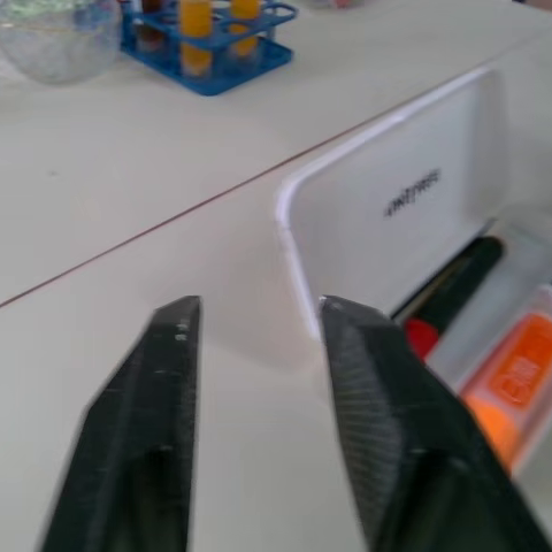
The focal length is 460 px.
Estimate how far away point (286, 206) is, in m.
0.191
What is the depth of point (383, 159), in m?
0.228
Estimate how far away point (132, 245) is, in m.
0.290
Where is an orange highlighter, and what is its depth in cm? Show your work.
Position in the image: (505, 393)
Edge pixels: (481, 369), (542, 399)
Span in the image = √((542 − 481)² + (399 − 369)²) = 68 px
True span ≈ 3.0 cm
Depth = focal length × true span / span in the image = 460 × 3.0 / 68 = 20.3 cm
